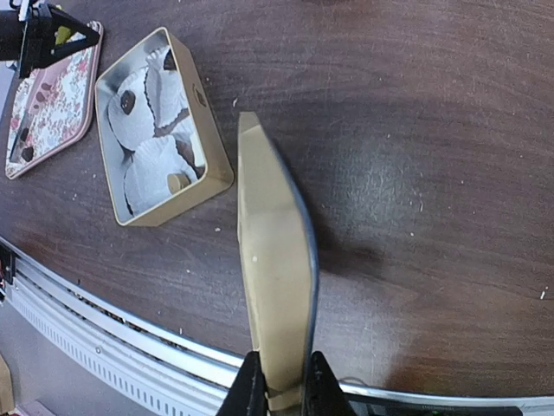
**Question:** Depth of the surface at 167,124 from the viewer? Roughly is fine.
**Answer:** Maybe 0.29 metres.

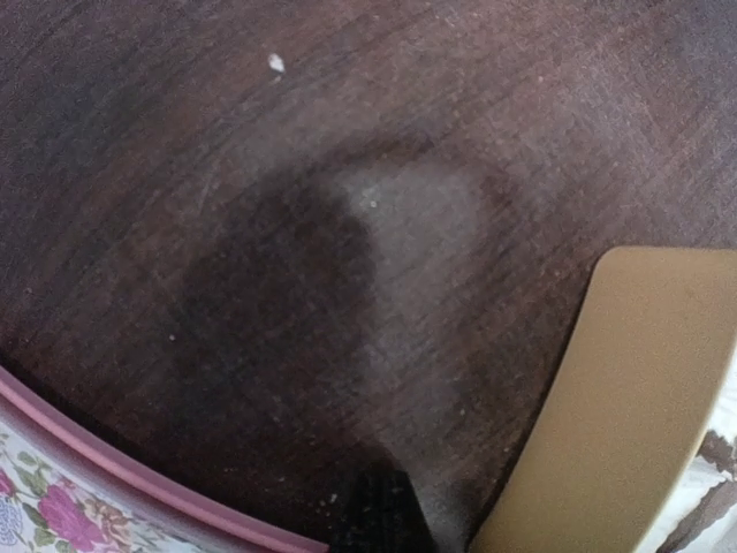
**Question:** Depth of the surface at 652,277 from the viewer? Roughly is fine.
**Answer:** Maybe 0.07 metres.

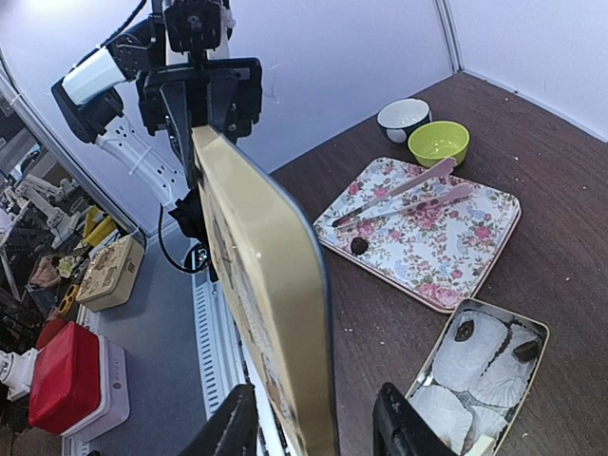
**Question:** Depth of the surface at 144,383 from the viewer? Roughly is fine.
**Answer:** Maybe 0.50 metres.

